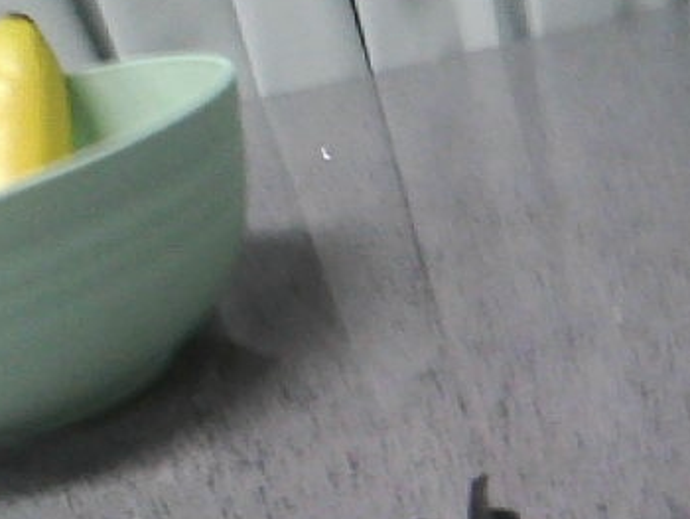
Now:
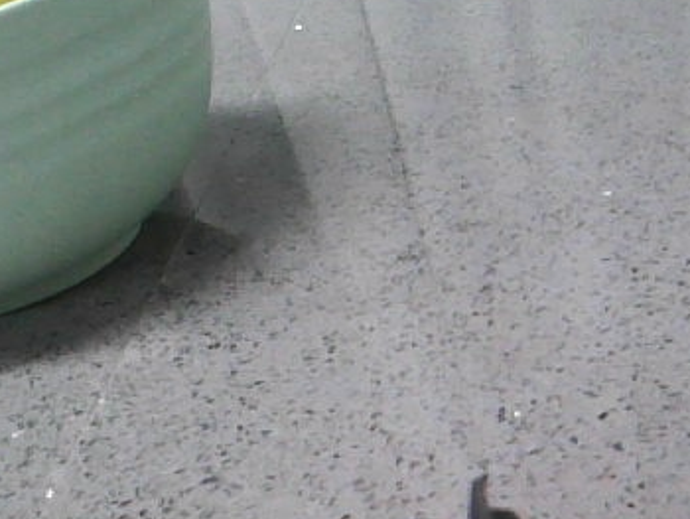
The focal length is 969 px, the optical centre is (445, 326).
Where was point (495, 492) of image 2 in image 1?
out of view
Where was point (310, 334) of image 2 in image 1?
[334, 451]
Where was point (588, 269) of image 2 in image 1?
[599, 388]
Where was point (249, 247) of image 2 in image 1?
[277, 367]
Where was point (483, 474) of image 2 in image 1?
out of view
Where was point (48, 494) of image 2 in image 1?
out of view
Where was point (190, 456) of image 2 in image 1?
out of view
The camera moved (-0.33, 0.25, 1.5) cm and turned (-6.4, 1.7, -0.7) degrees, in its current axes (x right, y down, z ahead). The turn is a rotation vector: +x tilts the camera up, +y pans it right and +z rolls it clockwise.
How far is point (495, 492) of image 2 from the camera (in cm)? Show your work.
In image 1: out of view, so can't triangulate
Depth by eye ≈ 20.8 cm
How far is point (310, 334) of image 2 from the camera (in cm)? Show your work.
In image 1: (334, 451)
Lens distortion: small
Corrected for the turn = (334, 451) rotated by (6.4, -1.7, 0.7) degrees = (305, 341)
Shift in y = 341 - 334 = 7 px, too small to triangulate
Depth by eye ≈ 27.5 cm
